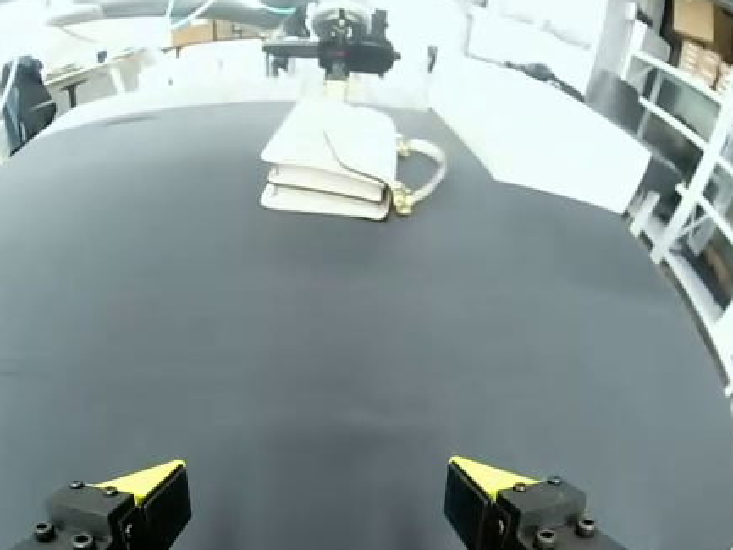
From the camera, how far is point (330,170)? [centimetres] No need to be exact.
34 centimetres
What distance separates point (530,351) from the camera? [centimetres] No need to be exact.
28 centimetres
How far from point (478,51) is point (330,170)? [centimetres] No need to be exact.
304 centimetres
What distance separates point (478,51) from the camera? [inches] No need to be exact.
100 inches
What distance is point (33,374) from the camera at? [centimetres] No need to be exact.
18 centimetres
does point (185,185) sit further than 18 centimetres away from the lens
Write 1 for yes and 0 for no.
1
